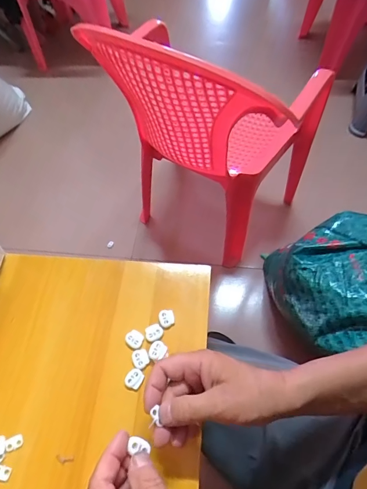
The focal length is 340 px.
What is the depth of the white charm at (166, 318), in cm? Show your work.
Opposite edges: (166, 309), (166, 329)
Real size ≈ 2.5 cm
Size in pixels = 329 - 309 = 20 px
Depth = focal length × real size / size in pixels = 340 × 2.5 / 20 = 42.5 cm
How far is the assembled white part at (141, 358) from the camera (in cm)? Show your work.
Opposite edges: (140, 348), (140, 370)
Real size ≈ 2.6 cm
Size in pixels = 370 - 348 = 22 px
Depth = focal length × real size / size in pixels = 340 × 2.6 / 22 = 40.2 cm
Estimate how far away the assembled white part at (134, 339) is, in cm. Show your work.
Opposite edges: (134, 329), (134, 350)
Real size ≈ 2.6 cm
Size in pixels = 350 - 329 = 21 px
Depth = focal length × real size / size in pixels = 340 × 2.6 / 21 = 42.1 cm
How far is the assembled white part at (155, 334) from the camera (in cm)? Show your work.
Opposite edges: (154, 323), (154, 341)
Real size ≈ 2.3 cm
Size in pixels = 341 - 323 = 18 px
Depth = focal length × real size / size in pixels = 340 × 2.3 / 18 = 43.4 cm
